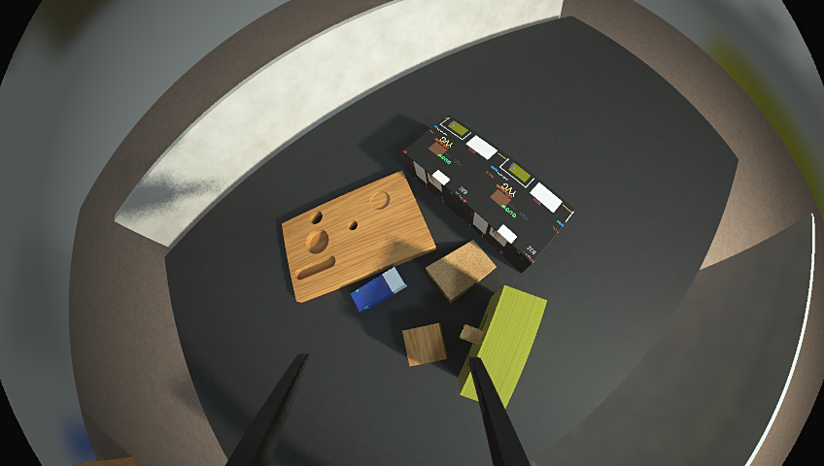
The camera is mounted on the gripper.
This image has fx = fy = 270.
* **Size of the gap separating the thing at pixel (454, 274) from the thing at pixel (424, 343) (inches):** 1.2 inches
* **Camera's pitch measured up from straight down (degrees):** 22°
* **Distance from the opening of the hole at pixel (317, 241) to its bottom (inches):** 0.6 inches
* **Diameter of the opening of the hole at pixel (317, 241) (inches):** 1.6 inches
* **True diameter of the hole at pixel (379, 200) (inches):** 1.2 inches
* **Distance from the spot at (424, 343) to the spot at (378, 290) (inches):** 3.8 inches
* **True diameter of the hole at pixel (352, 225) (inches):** 0.6 inches
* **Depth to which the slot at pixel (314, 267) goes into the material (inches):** 0.5 inches
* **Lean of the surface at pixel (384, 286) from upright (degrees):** 90°
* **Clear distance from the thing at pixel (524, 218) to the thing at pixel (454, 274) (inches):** 0.5 inches
